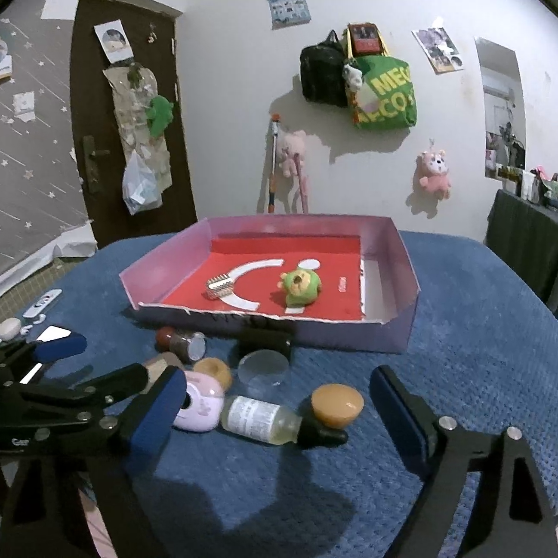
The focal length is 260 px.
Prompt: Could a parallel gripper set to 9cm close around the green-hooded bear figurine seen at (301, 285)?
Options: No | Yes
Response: Yes

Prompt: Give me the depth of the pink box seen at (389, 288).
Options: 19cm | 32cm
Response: 32cm

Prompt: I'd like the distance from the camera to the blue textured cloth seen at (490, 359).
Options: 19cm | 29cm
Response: 19cm

